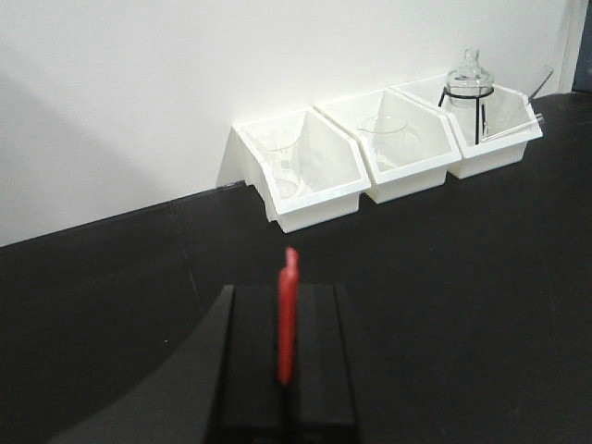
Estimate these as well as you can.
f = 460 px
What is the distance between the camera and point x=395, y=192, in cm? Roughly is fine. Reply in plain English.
The distance from the camera to point x=395, y=192 is 74 centimeters.

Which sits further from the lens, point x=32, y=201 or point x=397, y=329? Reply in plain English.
For point x=397, y=329 versus point x=32, y=201, the deeper object is point x=32, y=201.

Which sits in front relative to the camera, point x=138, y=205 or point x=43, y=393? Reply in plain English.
Between point x=138, y=205 and point x=43, y=393, the one more in the foreground is point x=43, y=393.

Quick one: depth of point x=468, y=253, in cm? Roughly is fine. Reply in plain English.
In camera coordinates, point x=468, y=253 has a depth of 62 centimeters.

